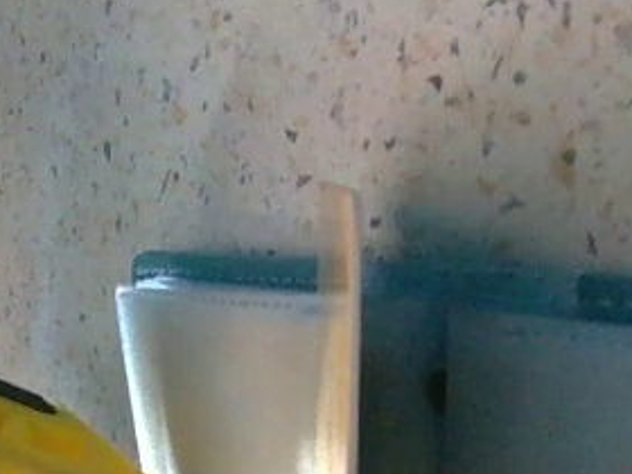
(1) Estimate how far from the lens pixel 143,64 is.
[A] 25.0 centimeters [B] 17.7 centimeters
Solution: [B] 17.7 centimeters
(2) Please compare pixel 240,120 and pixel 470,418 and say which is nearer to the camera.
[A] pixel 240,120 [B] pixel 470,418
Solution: [B] pixel 470,418
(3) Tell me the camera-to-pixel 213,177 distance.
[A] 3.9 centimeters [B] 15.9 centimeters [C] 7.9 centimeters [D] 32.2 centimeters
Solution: [B] 15.9 centimeters
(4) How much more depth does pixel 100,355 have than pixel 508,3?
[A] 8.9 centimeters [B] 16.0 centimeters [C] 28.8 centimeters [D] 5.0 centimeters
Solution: [A] 8.9 centimeters
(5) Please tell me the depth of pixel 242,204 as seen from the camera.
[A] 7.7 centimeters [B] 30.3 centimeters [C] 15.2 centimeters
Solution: [C] 15.2 centimeters
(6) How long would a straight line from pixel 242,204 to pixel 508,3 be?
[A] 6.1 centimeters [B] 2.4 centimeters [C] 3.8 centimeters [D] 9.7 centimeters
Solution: [A] 6.1 centimeters
